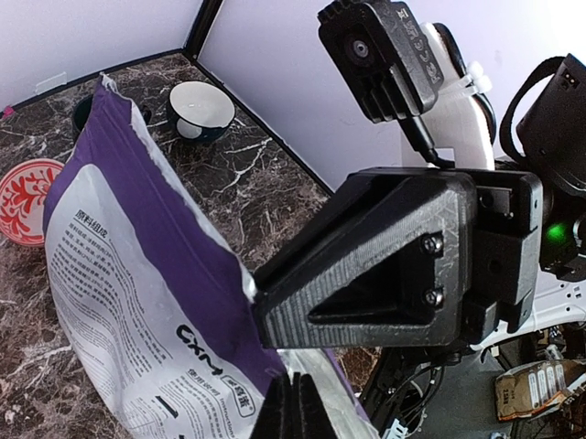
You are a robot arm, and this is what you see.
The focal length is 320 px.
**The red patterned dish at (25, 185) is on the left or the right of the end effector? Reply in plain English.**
With respect to the fingers, the red patterned dish at (25, 185) is located on the left.

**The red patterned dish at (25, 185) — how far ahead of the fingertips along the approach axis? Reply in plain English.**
Counting only the direction the gripper points, the red patterned dish at (25, 185) is ahead of the jaw tips by 22.4 cm.

